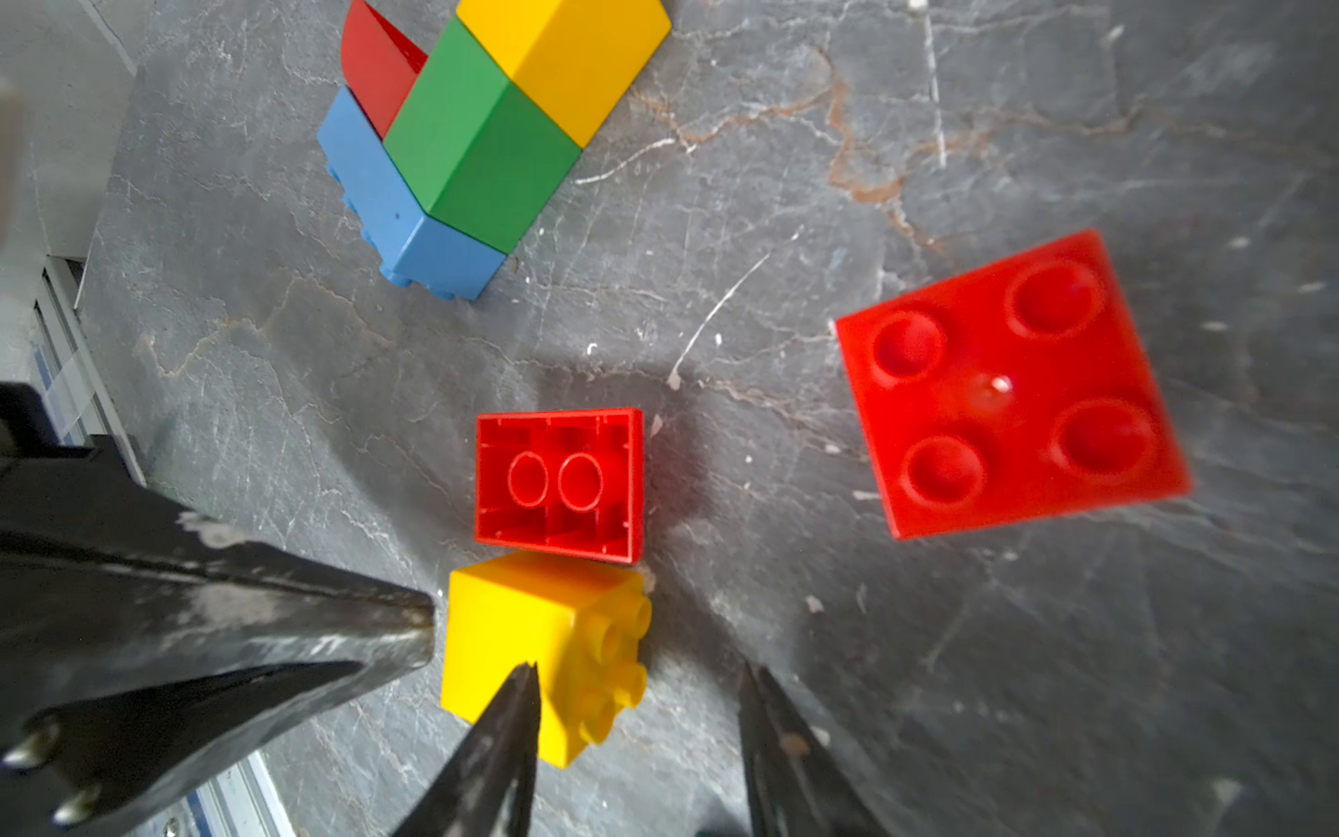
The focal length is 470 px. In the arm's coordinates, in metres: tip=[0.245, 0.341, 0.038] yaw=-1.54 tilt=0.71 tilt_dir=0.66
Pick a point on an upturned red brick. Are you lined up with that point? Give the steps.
Upturned red brick: at (559, 486)
Where the gripper would land if lowered vertically: (694, 644)
Gap right in the image ≈ -0.026 m
Gap up in the image ≈ 0.037 m
Image right, in the arm's axes = (cos(yaw), sin(yaw)) = (cos(-1.54), sin(-1.54)) = (0.031, -1.000)
Image up, in the arm's axes = (-sin(yaw), cos(yaw)) = (1.000, 0.031)
Move = gap right * image right + gap up * image up = -0.026 * (0.031, -1.000) + 0.037 * (1.000, 0.031) = (0.036, 0.027) m
Goal = tip + move = (0.245, 0.341) + (0.036, 0.027) = (0.281, 0.368) m
Distance to move = sqrt(0.036^2 + 0.027^2) = 0.045 m
Lined up (within 0.02 m)? 0.045 >= 0.02, so no
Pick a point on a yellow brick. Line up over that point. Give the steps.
Yellow brick: at (535, 646)
Where the gripper would land if lowered vertically: (694, 644)
Gap right in the image ≈ -0.025 m
Gap up in the image ≈ 0.005 m
Image right, in the arm's axes = (cos(yaw), sin(yaw)) = (cos(-1.54), sin(-1.54)) = (0.031, -1.000)
Image up, in the arm's axes = (-sin(yaw), cos(yaw)) = (1.000, 0.031)
Move = gap right * image right + gap up * image up = -0.025 * (0.031, -1.000) + 0.005 * (1.000, 0.031) = (0.004, 0.025) m
Goal = tip + move = (0.245, 0.341) + (0.004, 0.025) = (0.249, 0.366) m
Distance to move = sqrt(0.004^2 + 0.025^2) = 0.025 m
Lined up to begin with (within 0.02 m)? 0.025 >= 0.02, so no
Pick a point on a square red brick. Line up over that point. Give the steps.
Square red brick: at (1005, 385)
Where the gripper would land if lowered vertically: (694, 644)
Gap right in the image ≈ 0.058 m
Gap up in the image ≈ 0.051 m
Image right, in the arm's axes = (cos(yaw), sin(yaw)) = (cos(-1.54), sin(-1.54)) = (0.031, -1.000)
Image up, in the arm's axes = (-sin(yaw), cos(yaw)) = (1.000, 0.031)
Move = gap right * image right + gap up * image up = 0.058 * (0.031, -1.000) + 0.051 * (1.000, 0.031) = (0.053, -0.056) m
Goal = tip + move = (0.245, 0.341) + (0.053, -0.056) = (0.298, 0.285) m
Distance to move = sqrt(0.053^2 + (-0.056)^2) = 0.077 m
Lined up to begin with (within 0.02 m)? 0.077 >= 0.02, so no
